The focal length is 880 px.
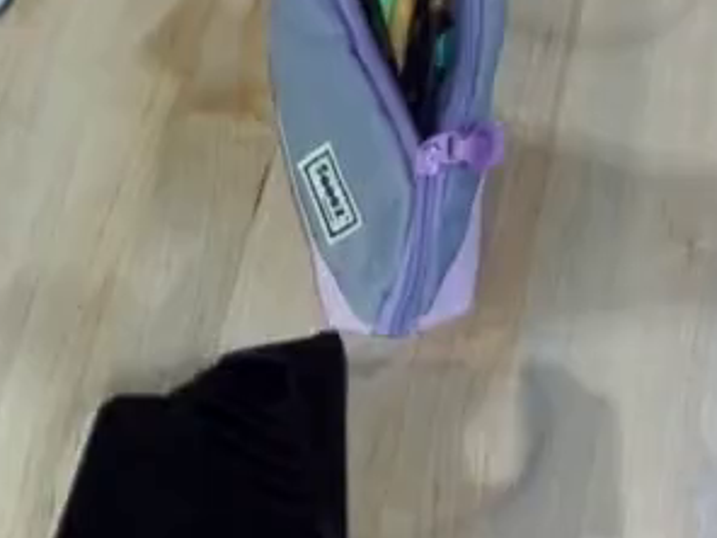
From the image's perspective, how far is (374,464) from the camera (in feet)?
1.331

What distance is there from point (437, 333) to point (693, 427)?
12.8cm

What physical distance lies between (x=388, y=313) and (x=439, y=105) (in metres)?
0.089

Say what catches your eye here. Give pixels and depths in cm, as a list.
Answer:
- bag (386,81): 34.6 cm

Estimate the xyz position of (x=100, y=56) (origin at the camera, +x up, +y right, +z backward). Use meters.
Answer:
(0.107, -0.130, -0.446)

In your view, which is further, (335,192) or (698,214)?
(698,214)

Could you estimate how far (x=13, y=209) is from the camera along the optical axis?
0.427 m

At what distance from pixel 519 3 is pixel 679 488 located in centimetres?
25.2

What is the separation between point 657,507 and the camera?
1.336ft

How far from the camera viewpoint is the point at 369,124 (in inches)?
13.80

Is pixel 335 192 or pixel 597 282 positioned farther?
pixel 597 282

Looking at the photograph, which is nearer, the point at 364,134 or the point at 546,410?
the point at 364,134

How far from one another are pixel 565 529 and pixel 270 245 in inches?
7.54

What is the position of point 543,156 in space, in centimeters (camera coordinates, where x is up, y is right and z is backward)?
(5.6, 9.2, -44.2)

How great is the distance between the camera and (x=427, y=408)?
413 mm

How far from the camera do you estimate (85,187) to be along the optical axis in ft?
1.412

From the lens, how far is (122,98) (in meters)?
0.441

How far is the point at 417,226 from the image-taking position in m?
0.344
